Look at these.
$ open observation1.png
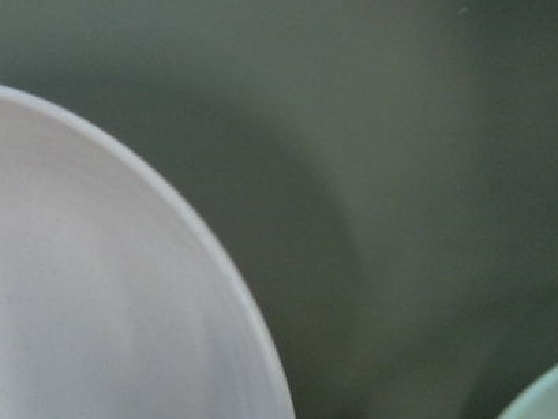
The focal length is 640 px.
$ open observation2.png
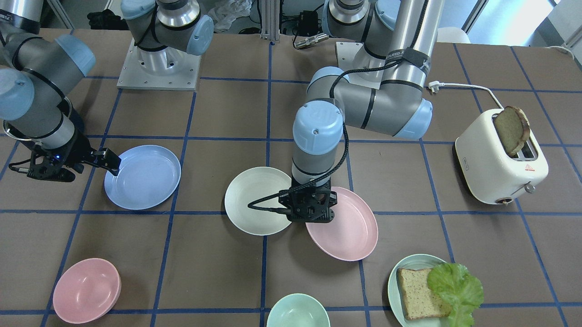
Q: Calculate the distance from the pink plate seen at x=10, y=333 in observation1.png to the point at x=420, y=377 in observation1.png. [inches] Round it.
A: About 6 inches, straight-line.
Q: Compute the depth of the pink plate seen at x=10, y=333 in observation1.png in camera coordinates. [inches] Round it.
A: That's 8 inches.
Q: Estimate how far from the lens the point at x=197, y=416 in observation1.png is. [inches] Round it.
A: About 7 inches.
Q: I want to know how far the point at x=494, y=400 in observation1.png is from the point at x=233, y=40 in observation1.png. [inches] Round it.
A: Best guess: 6 inches.
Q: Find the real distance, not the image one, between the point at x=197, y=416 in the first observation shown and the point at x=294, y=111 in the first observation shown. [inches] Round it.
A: It comes to 4 inches.
